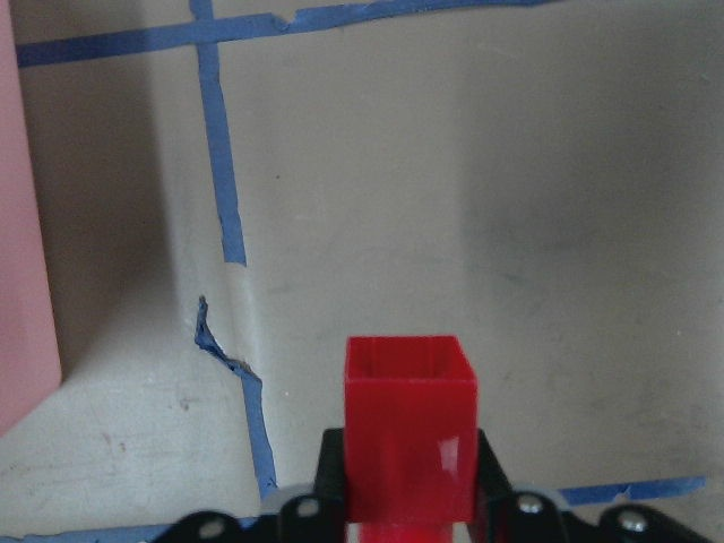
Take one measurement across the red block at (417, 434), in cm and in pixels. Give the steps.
Actual span ≈ 3.2 cm
Endpoints: (344, 434), (476, 434)
Span in pixels = 476 − 344 = 132 px
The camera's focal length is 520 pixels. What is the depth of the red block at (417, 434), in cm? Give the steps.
Depth = focal length × actual span / span in pixels = 520 × 3.2 / 132 = 12.6 cm
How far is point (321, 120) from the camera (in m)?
0.24
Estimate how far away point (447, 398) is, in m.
0.13
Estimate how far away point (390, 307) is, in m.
0.25
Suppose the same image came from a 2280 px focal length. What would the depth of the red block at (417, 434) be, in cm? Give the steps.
Depth = focal length × actual span / span in pixels = 2280 × 3.2 / 132 = 55.3 cm
